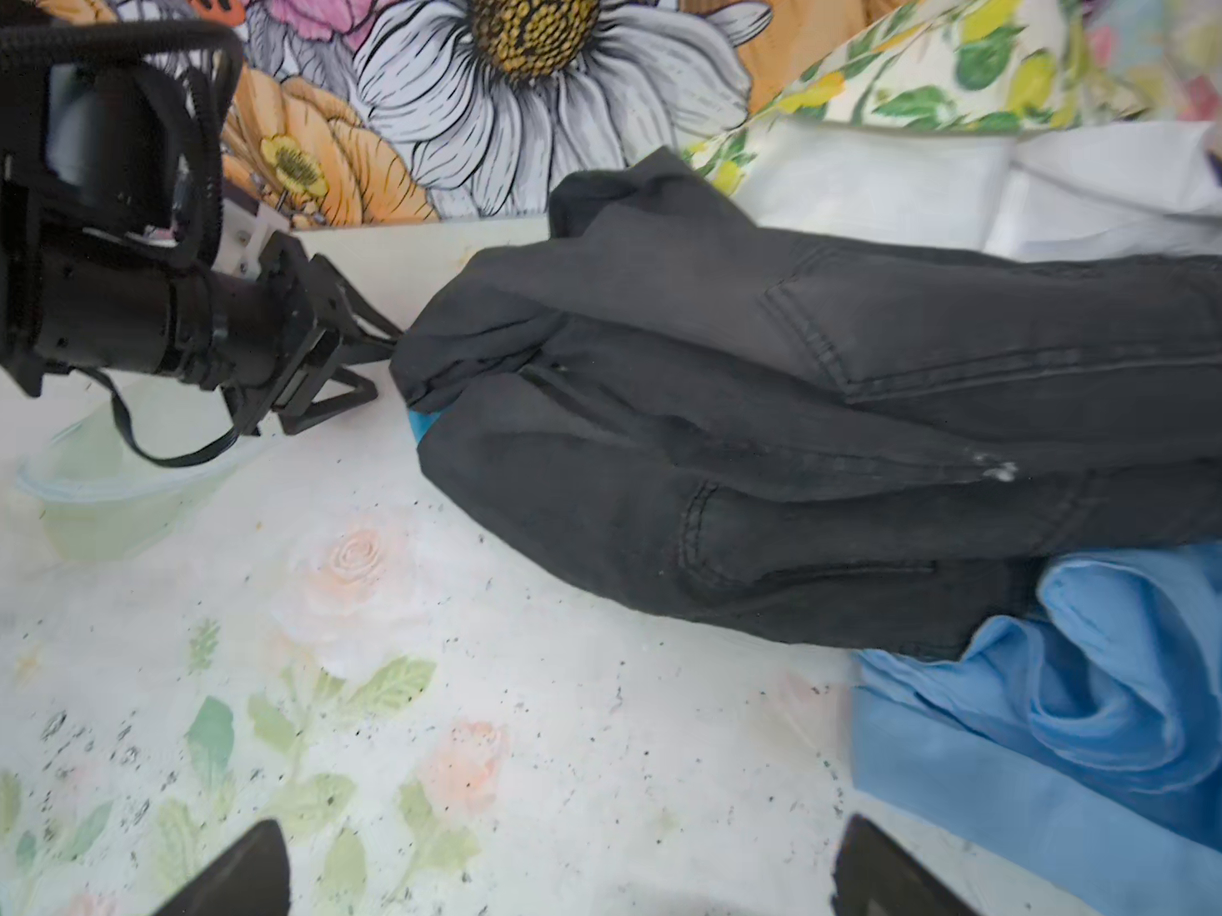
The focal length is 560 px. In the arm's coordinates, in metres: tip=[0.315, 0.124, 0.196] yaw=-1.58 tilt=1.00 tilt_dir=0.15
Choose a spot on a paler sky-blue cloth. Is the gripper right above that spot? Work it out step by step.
Paler sky-blue cloth: pixel (1161, 735)
Going straight down, the gripper lands at: (650, 860)
Offset right in the image ≈ 0.182 m
Offset up in the image ≈ 0.034 m
Image right, in the arm's axes = (cos(yaw), sin(yaw)) = (cos(-1.58), sin(-1.58)) = (-0.009, -1.000)
Image up, in the arm's axes = (-sin(yaw), cos(yaw)) = (1.000, -0.009)
Move = offset right × image right + offset up × image up = 0.182 × (-0.009, -1.000) + 0.034 × (1.000, -0.009) = (0.032, -0.182) m
New position = tip + move = (0.315, 0.124) + (0.032, -0.182) = (0.347, -0.058) m
Distance to move = √(0.032² + (-0.182)²) = 0.185 m
Lined up (within 0.02 m)? 0.185 ≥ 0.02, so no
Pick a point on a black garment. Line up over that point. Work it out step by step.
Black garment: pixel (857, 389)
Going straight down, the gripper lands at: (650, 860)
Offset right in the image ≈ 0.100 m
Offset up in the image ≈ 0.145 m
Image right, in the arm's axes = (cos(yaw), sin(yaw)) = (cos(-1.58), sin(-1.58)) = (-0.009, -1.000)
Image up, in the arm's axes = (-sin(yaw), cos(yaw)) = (1.000, -0.009)
Move = offset right × image right + offset up × image up = 0.100 × (-0.009, -1.000) + 0.145 × (1.000, -0.009) = (0.144, -0.101) m
New position = tip + move = (0.315, 0.124) + (0.144, -0.101) = (0.459, 0.023) m
Distance to move = √(0.144² + (-0.101)²) = 0.176 m
Lined up before the move (within 0.02 m)? 0.176 ≥ 0.02, so no
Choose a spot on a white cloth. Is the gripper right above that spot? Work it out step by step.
White cloth: pixel (944, 189)
Going straight down, the gripper lands at: (650, 860)
Offset right in the image ≈ 0.169 m
Offset up in the image ≈ 0.259 m
Image right, in the arm's axes = (cos(yaw), sin(yaw)) = (cos(-1.58), sin(-1.58)) = (-0.009, -1.000)
Image up, in the arm's axes = (-sin(yaw), cos(yaw)) = (1.000, -0.009)
Move = offset right × image right + offset up × image up = 0.169 × (-0.009, -1.000) + 0.259 × (1.000, -0.009) = (0.257, -0.171) m
New position = tip + move = (0.315, 0.124) + (0.257, -0.171) = (0.572, -0.047) m
Distance to move = √(0.257² + (-0.171)²) = 0.309 m
Lined up (within 0.02 m)? 0.309 ≥ 0.02, so no
